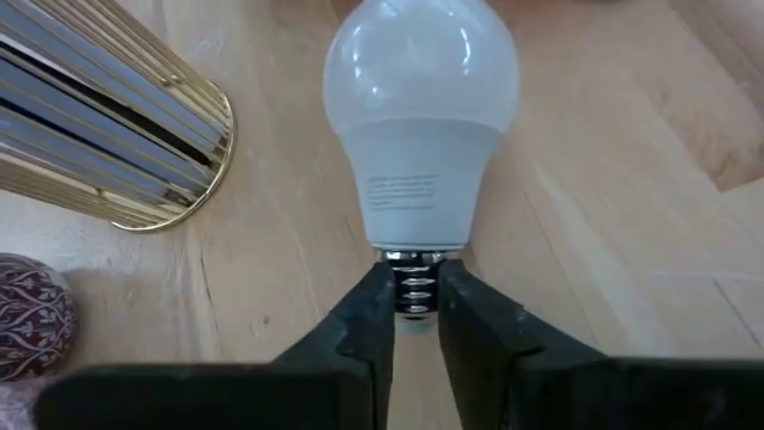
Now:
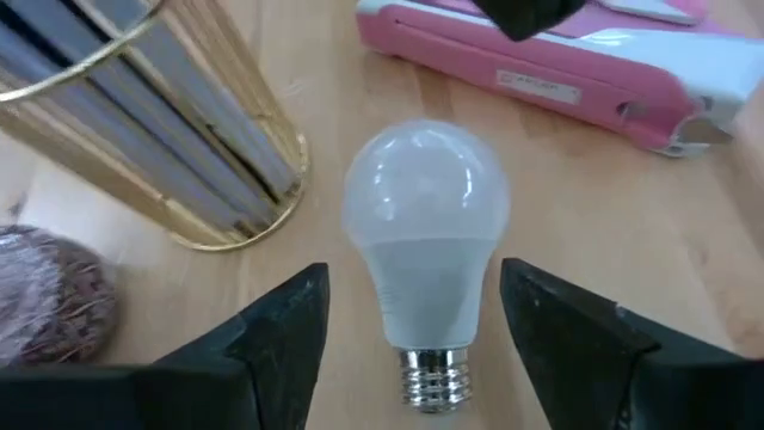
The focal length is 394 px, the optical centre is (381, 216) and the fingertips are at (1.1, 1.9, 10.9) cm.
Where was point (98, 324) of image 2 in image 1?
[49, 328]
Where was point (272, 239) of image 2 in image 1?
[213, 202]
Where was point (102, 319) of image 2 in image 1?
[55, 323]
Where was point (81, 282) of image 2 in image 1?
[21, 290]
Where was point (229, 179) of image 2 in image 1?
[151, 151]
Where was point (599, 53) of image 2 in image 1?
out of view
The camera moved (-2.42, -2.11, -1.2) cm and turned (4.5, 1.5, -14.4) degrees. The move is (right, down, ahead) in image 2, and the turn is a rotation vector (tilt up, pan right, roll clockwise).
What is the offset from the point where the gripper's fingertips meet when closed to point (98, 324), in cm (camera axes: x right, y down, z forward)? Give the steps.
Same point in image 1: (49, 328)
Lens distortion: small
Without the rotation = (49, 328) rotated by (-4.5, -1.5, 14.4) degrees = (3, 273)
Disparity in x = 3 - 98 = -95 px
Pixels from centre = 3 - 381 = -378 px
Depth = (focal length × move right - pixels from centre × move ahead) / disparity = (394 × (-2.42) - (-378) × (-1.2)) / (-95) = (-953.48 - 453.6) / (-95) = -1407.08 / (-95) = 14.8 cm
Right of the camera ≈ -10.8 cm
Down from the camera ≈ 4.1 cm
Offset = (right, down, depth) - fingertips = (-10.8, 4.1, 14.8) - (1.1, 1.9, 10.9) = (-11.9, 2.2, 3.9) cm
Would the fingertips close on that exact spot? no
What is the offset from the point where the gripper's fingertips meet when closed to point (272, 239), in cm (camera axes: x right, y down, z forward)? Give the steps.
Same point in image 1: (213, 202)
Lens distortion: small
Without the rotation = (213, 202) rotated by (-4.5, -1.5, 14.4) degrees = (206, 190)
Disparity in x = 206 - 272 = -66 px
Pixels from centre = 206 - 381 = -175 px
Depth = (focal length × move right - pixels from centre × move ahead) / disparity = (394 × (-2.42) - (-175) × (-1.2)) / (-66) = (-953.48 - 210) / (-66) = -1163.48 / (-66) = 17.6 cm
Right of the camera = (x - centre x) × depth / focal length = (272 - 381) × 17.6 / 394 = -4.9 cm
Down from the camera = (y - centre y) × depth / focal length = (239 - 216) × 17.6 / 394 = 1.0 cm
Offset = (right, down, depth) - fingertips = (-4.9, 1.0, 17.6) - (1.1, 1.9, 10.9) = (-6.0, -0.9, 6.7) cm
Would the fingertips close on that exact spot? no
